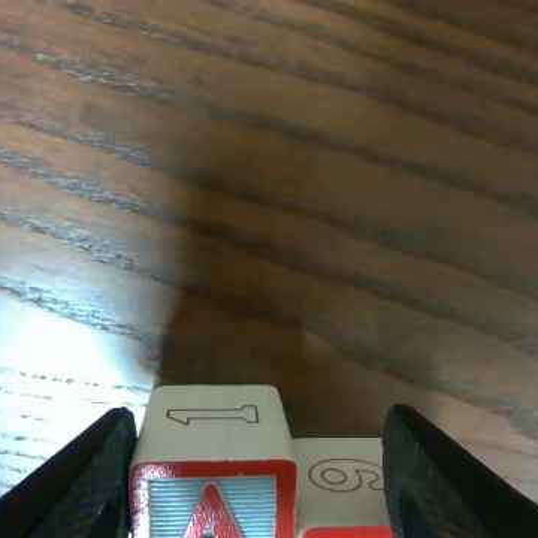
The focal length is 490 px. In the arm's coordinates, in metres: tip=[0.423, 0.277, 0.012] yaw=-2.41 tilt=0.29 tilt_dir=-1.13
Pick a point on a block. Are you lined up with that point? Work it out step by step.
Block: pixel (214, 462)
Spot straight below the gripper: (253, 444)
Error right in the picture ≈ -0.007 m
Error up in the picture ≈ 0.001 m
Picture right, in the arm's axes = (cos(yaw), sin(yaw)) = (cos(-2.41), sin(-2.41)) = (-0.744, -0.668)
Picture up, in the arm's axes = (-sin(yaw), cos(yaw)) = (0.668, -0.744)
Move = error right × picture right + error up × picture up = -0.007 × (-0.744, -0.668) + 0.001 × (0.668, -0.744) = (0.006, 0.004) m
Target = tip + move = (0.423, 0.277) + (0.006, 0.004) = (0.429, 0.281) m
Distance to move = √(0.006² + 0.004²) = 0.007 m
Lined up (within 0.02 m)? 0.007 < 0.02, so yes
